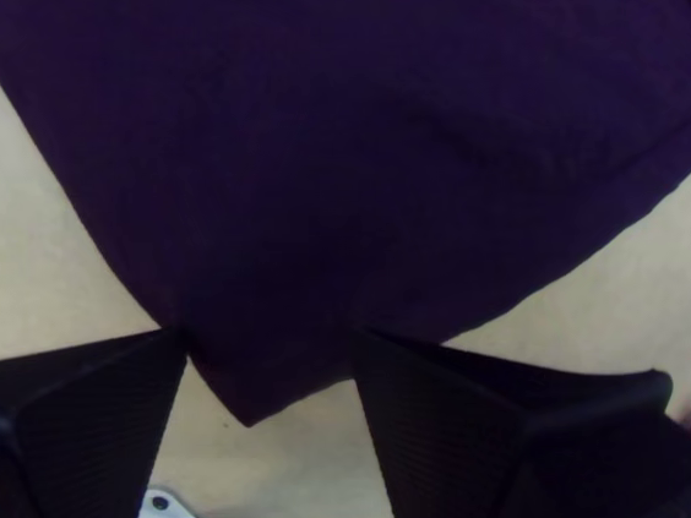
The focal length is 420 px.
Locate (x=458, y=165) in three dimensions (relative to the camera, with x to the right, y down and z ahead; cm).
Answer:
(3.4, -2.7, 12.1)

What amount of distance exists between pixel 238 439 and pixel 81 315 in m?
0.073

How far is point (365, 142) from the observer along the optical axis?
0.116 m

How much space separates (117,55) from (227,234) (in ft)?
0.209

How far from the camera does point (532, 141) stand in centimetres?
11.9

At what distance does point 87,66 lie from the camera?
0.097 meters

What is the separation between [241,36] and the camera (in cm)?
10.4

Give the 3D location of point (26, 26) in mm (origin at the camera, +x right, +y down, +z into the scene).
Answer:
(-98, -74, 89)

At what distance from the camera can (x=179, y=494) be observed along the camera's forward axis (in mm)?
152

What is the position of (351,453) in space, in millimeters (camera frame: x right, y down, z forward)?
(5, 76, 153)

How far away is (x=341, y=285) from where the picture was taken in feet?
0.416

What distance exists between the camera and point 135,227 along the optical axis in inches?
4.45

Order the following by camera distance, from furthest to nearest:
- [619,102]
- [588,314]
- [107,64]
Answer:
1. [588,314]
2. [619,102]
3. [107,64]

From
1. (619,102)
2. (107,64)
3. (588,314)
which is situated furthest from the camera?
(588,314)

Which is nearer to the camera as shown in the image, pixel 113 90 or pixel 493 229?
pixel 113 90

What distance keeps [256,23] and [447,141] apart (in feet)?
0.212

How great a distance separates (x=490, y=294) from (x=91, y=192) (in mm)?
129

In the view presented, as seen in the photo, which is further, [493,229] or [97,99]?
[493,229]

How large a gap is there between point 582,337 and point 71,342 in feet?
0.640

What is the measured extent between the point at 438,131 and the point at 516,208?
0.115ft

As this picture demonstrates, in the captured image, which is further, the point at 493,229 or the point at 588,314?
the point at 588,314

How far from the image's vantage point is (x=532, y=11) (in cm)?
10.8

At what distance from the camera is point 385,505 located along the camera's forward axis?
0.548ft
